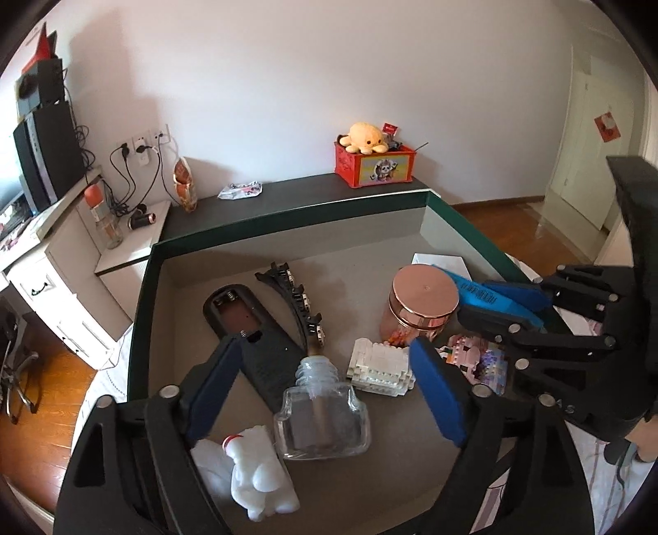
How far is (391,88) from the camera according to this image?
0.972 meters

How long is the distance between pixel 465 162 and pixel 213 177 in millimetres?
1546

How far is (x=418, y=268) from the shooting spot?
0.531ft

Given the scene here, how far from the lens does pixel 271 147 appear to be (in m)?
1.013

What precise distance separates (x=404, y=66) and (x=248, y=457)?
1.431 metres

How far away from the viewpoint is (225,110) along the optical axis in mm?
831

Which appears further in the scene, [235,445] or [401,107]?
[401,107]

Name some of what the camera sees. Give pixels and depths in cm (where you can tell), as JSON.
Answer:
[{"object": "clear glass bottle", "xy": [323, 424]}, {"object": "green-rimmed grey tray", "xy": [288, 214], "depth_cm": 21.3}]

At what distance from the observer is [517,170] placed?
1638mm

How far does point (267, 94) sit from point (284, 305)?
1.012 m

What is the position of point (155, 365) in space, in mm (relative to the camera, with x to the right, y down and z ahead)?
(-110, 61, 130)

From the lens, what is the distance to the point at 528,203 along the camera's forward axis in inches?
79.30

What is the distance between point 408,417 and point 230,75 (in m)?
1.142

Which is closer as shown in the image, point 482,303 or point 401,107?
point 482,303

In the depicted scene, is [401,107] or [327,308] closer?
[327,308]

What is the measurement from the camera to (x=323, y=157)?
3.707ft

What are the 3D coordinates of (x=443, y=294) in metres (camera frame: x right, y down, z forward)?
(0.076, 0.015, 0.147)

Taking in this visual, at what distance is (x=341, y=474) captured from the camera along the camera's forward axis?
11.3 cm
